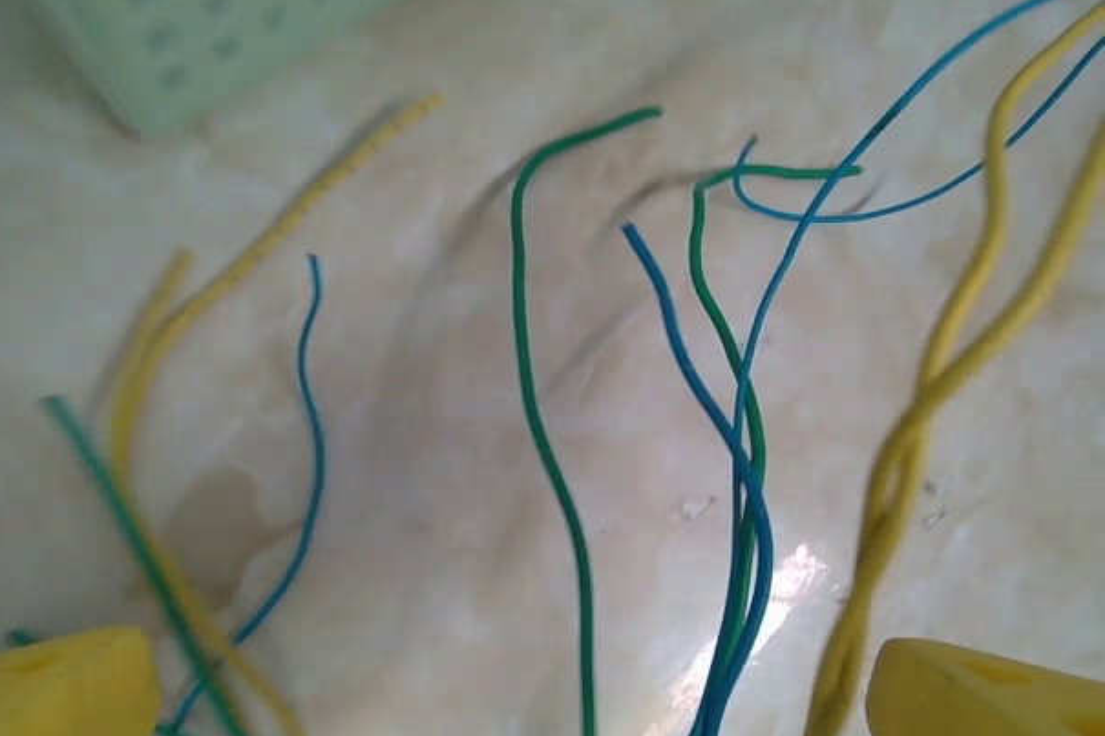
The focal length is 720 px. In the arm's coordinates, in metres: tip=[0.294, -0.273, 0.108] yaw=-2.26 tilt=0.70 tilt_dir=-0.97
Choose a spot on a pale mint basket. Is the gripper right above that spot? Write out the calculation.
Pale mint basket: pixel (168, 37)
Spot straight below the gripper: (430, 617)
Gap right in the image ≈ -0.066 m
Gap up in the image ≈ 0.127 m
Image right, in the arm's axes = (cos(yaw), sin(yaw)) = (cos(-2.26), sin(-2.26)) = (-0.636, -0.772)
Image up, in the arm's axes = (-sin(yaw), cos(yaw)) = (0.772, -0.636)
Move = gap right · image right + gap up · image up = -0.066 · (-0.636, -0.772) + 0.127 · (0.772, -0.636) = (0.140, -0.030) m
Goal = tip + move = (0.294, -0.273) + (0.140, -0.030) = (0.434, -0.303) m
Length of the move = √(0.140² + (-0.030)²) = 0.143 m
Lined up (within 0.02 m)? 0.143 ≥ 0.02, so no
